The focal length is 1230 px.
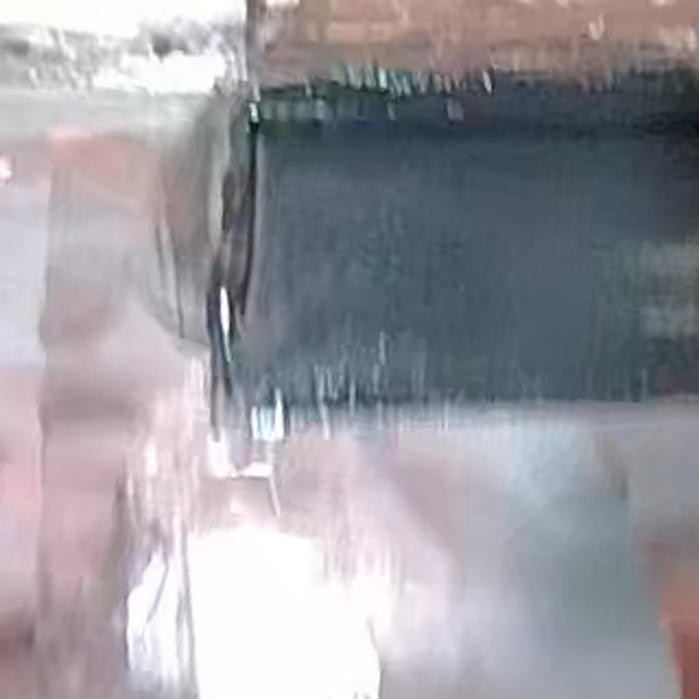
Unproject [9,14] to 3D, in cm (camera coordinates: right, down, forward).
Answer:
(-16.1, -16.1, 61.0)

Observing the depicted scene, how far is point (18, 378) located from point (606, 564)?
0.703ft

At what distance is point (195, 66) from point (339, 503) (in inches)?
11.64

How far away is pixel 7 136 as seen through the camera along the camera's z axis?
22.46 inches

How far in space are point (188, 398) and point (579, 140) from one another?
0.234 m

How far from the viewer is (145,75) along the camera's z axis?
0.614 m

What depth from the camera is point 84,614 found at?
37.0 cm

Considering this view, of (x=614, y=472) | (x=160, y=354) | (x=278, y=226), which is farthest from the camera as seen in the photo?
(x=278, y=226)

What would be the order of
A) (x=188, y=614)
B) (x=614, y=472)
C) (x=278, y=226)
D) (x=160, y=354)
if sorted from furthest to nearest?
(x=278, y=226) → (x=160, y=354) → (x=614, y=472) → (x=188, y=614)

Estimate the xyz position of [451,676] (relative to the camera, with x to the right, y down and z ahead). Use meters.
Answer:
(0.028, 0.091, 0.340)

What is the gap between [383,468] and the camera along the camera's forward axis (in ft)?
1.333

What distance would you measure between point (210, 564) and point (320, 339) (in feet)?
0.361

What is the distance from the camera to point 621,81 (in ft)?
1.825

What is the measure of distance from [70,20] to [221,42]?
0.235ft

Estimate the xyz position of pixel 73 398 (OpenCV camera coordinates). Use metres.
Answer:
(-0.094, 0.017, 0.435)

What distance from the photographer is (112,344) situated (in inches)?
17.94

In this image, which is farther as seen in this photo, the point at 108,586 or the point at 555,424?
the point at 555,424

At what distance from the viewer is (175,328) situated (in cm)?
46.2

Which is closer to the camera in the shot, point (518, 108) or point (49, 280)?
point (49, 280)

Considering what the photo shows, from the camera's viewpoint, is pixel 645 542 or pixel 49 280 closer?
pixel 645 542

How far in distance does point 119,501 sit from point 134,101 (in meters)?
0.255

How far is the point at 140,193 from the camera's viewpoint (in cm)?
53.1

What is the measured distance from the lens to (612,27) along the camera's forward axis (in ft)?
1.811
